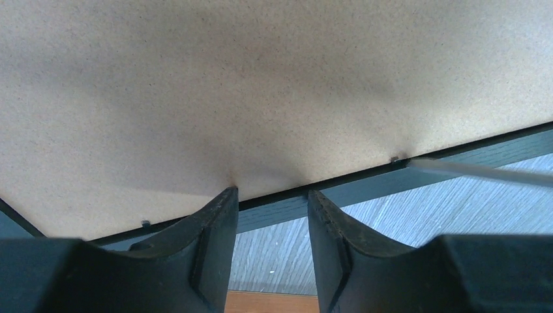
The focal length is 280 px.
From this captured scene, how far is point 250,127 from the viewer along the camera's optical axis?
5.37 inches

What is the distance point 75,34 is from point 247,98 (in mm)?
68

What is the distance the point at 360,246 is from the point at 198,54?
0.304ft

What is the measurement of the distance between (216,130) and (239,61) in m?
0.035

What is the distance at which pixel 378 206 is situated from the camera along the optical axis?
0.190m

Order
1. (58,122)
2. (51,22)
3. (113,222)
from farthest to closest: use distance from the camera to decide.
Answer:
(113,222), (58,122), (51,22)

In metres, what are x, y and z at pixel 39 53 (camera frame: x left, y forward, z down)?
(0.089, 0.105, -0.040)

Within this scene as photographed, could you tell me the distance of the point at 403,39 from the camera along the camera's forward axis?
0.120 m

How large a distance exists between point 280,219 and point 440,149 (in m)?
0.104

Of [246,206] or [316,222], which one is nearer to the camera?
[316,222]

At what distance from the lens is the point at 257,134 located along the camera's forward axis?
0.139 metres

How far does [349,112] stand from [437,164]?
6.6 centimetres

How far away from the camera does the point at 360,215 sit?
0.633 feet

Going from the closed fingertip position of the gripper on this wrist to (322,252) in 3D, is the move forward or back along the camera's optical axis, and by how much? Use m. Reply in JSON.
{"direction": "back", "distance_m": 0.051}

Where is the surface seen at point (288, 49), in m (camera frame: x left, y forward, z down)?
(-0.005, 0.116, -0.045)

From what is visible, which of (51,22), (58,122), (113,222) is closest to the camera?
(51,22)

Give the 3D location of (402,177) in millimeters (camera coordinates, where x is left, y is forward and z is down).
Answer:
(-76, 169, 11)

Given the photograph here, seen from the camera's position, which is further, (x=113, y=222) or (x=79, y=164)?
(x=113, y=222)

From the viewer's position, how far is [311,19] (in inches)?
4.36

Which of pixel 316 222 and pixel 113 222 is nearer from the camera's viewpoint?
pixel 316 222

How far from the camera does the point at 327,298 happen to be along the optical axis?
9.0 centimetres

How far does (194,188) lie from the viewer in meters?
0.156

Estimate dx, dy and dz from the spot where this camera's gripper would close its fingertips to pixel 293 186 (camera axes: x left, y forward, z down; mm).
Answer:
(-13, 15, -2)

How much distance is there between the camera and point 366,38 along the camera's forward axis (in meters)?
0.118

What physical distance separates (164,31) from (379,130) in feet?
0.363

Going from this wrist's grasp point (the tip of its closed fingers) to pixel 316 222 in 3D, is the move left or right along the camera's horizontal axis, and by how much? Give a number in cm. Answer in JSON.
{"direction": "right", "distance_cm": 1.8}

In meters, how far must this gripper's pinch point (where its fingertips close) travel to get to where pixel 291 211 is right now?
0.031
